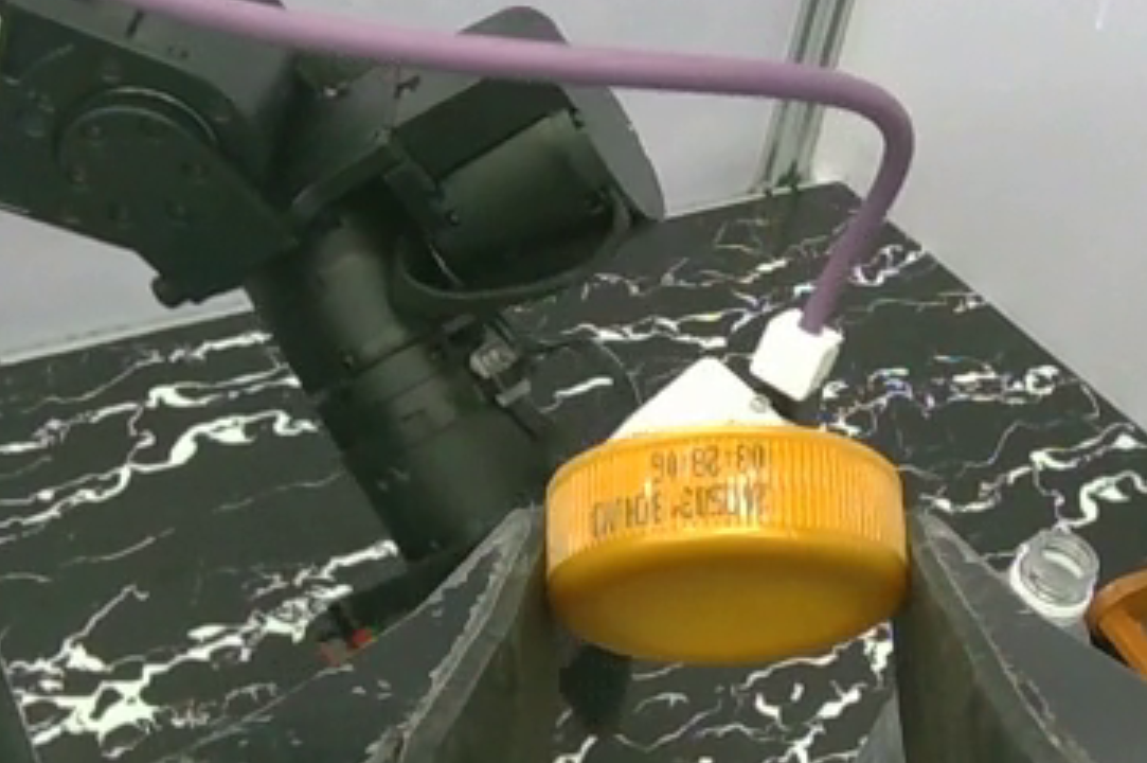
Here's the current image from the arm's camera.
[request] To pick up the orange cap located at (722, 545), how wide is it across? Reply in plain English.
[reply] The real-world width of the orange cap located at (722, 545) is close to 1.4 inches.
[request] Please tell me the depth of the orange cap located at (722, 545) as seen from the camera. Reply in plain English.
[reply] Seen from the camera, the orange cap located at (722, 545) lies at a depth of 4.7 inches.
